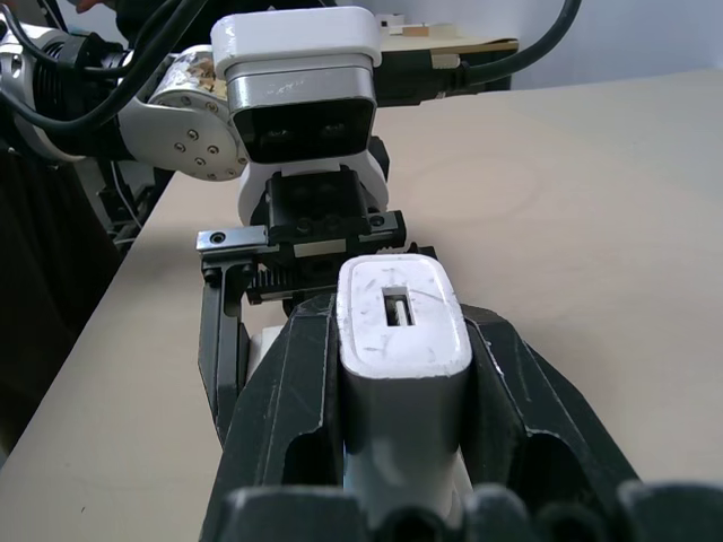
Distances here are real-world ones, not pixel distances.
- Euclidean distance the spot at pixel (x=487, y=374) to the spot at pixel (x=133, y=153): 233 mm
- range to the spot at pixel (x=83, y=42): 210 mm
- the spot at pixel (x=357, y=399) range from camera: 71 mm
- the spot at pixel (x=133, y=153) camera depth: 237 mm
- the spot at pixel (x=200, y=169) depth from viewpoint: 240 mm
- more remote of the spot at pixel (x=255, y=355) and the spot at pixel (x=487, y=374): the spot at pixel (x=255, y=355)
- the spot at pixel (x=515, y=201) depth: 312 mm
